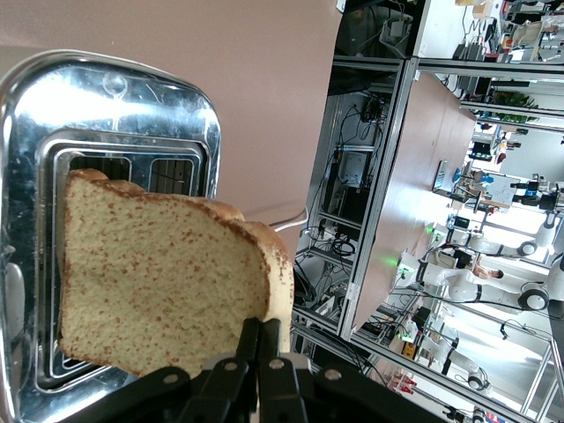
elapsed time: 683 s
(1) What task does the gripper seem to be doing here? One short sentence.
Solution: It seems to be putting bread into a toaster or taking it out.
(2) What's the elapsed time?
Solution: The elapsed time is 683 s.
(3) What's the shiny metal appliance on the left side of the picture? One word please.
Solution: Toaster
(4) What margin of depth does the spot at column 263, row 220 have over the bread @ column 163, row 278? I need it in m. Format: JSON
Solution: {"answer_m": 0.496}
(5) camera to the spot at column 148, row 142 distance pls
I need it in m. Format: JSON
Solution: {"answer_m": 0.212}
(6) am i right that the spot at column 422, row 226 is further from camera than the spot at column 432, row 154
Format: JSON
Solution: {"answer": true}
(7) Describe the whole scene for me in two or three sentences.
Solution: A black gripper is at a slice of bread by a shiny metal toaster on a brownish tabletop. The view is turned sideways, and the background is a busy lab with metal framing, cables and several white robot arms. Another work surface is visible further back.
